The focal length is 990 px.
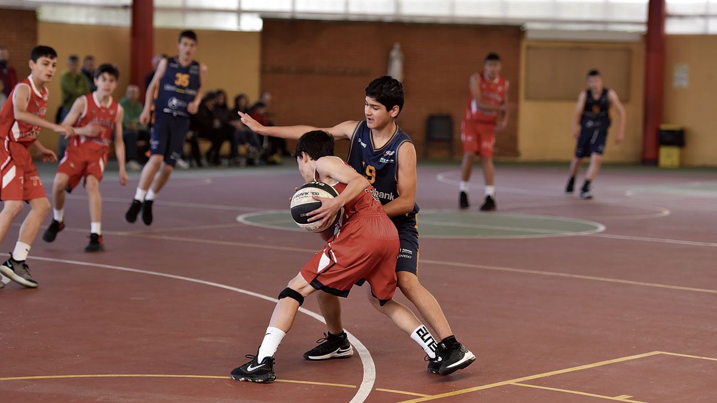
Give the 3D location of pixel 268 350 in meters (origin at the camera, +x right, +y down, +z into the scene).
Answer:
(-0.43, 0.71, 4.70)

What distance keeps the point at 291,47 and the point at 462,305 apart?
1929 centimetres

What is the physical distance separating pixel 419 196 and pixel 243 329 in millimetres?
9483

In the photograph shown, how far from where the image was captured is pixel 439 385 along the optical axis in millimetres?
4723

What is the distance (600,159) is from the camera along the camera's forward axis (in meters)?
15.2

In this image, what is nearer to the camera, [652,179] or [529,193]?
[529,193]

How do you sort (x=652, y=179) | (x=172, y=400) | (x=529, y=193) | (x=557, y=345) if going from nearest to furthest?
(x=172, y=400)
(x=557, y=345)
(x=529, y=193)
(x=652, y=179)

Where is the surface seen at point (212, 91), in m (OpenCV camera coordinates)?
(-3.41, -2.58, 23.19)

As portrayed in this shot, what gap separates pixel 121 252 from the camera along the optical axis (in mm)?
8820

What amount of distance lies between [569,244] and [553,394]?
18.0ft

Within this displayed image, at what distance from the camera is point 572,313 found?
21.3ft

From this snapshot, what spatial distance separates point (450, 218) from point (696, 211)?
12.1 ft

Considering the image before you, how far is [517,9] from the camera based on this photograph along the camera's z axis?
2603 cm

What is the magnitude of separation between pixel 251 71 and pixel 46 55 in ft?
58.9

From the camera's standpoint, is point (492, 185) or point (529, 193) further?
point (529, 193)

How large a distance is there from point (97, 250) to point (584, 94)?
29.4ft

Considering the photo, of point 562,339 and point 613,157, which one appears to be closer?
point 562,339

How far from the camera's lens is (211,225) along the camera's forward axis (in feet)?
36.1

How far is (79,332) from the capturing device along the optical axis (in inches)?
221

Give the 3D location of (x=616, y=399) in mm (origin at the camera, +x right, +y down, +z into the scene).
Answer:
(1165, 894, 4473)

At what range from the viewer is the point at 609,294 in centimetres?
721

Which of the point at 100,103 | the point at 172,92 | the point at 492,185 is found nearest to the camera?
the point at 100,103

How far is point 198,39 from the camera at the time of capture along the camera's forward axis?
24250 mm
